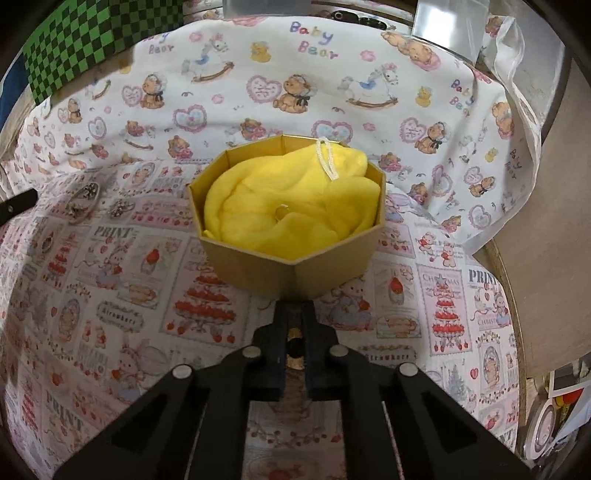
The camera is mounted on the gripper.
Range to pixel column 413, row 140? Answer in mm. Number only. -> 166
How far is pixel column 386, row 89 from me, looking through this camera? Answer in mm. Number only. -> 129
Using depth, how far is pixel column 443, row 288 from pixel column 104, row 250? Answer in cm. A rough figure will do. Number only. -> 28
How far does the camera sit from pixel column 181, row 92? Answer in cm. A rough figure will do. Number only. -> 15
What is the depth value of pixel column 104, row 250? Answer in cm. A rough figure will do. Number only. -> 14
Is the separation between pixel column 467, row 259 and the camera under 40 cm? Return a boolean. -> True
